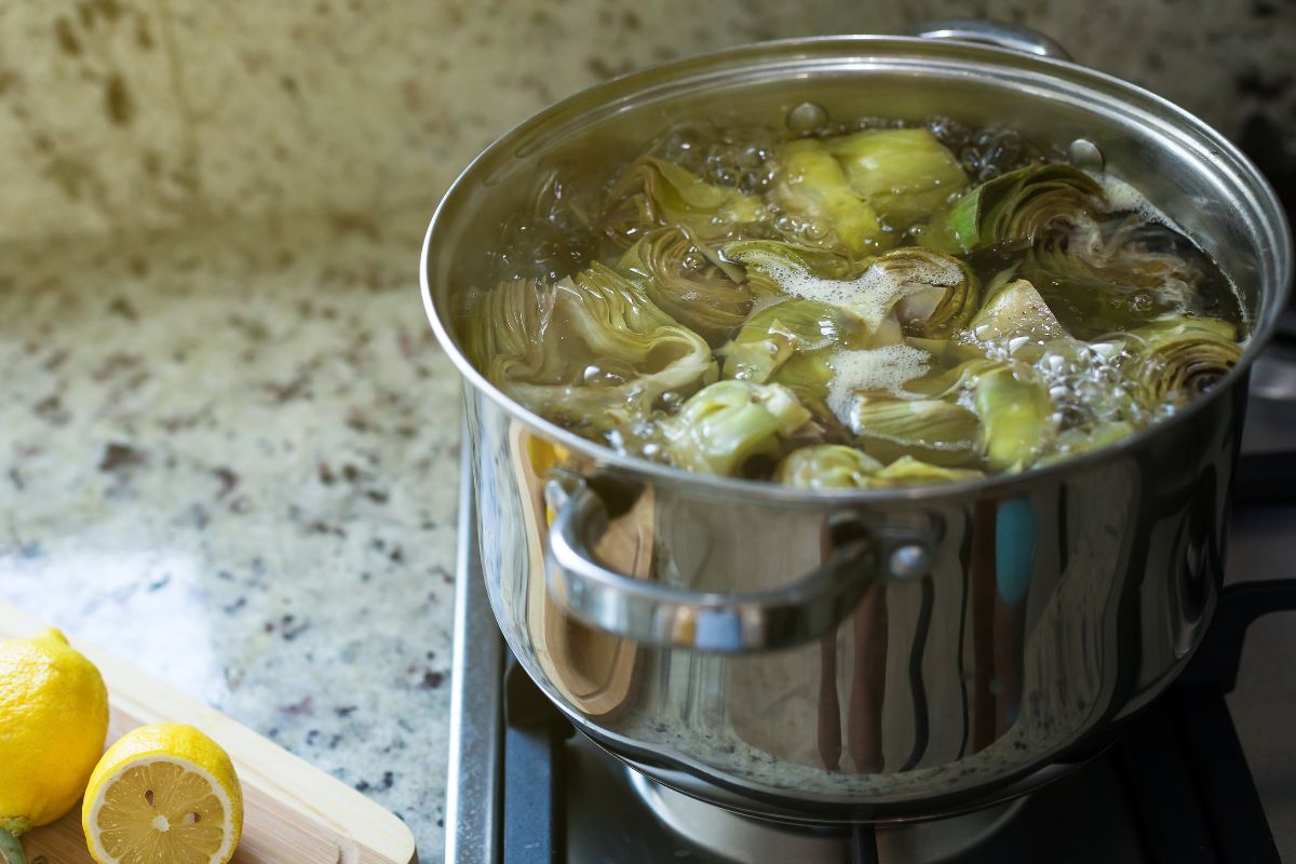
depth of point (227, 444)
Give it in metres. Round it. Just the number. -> 0.88
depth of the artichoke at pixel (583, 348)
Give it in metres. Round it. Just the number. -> 0.66
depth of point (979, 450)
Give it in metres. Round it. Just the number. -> 0.60
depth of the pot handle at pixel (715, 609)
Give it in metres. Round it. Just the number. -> 0.52
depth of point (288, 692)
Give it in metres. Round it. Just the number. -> 0.76
